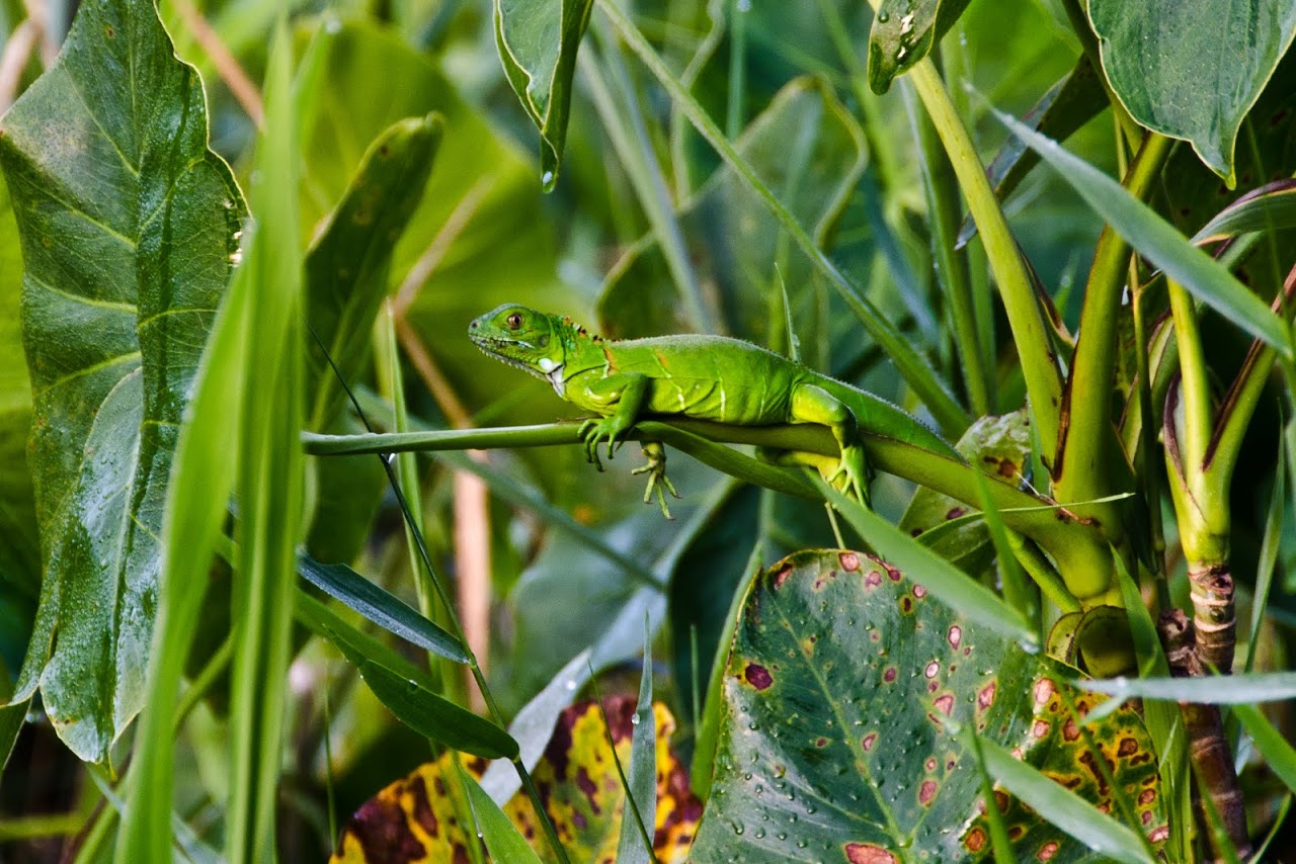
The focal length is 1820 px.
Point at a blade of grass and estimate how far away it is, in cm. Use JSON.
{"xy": [380, 606], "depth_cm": 53.1}
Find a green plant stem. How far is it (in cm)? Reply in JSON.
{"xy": [768, 477], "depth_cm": 53.8}
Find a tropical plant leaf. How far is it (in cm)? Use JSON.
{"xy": [363, 254], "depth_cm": 70.7}
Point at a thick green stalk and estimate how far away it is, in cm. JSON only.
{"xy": [999, 258], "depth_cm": 55.9}
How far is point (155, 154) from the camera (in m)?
0.565
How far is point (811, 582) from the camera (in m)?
0.573
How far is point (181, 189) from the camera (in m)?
0.560
